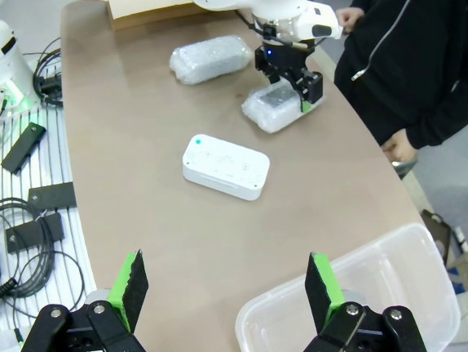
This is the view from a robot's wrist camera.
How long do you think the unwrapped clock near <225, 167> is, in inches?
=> It comes to about 5.2 in.
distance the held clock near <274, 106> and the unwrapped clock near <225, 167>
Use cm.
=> Approximately 15.1 cm.
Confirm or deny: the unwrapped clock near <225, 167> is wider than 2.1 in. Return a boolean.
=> true
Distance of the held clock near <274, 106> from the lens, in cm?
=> It's about 51.1 cm away.
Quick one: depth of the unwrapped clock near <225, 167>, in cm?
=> Roughly 46.1 cm from the viewpoint.
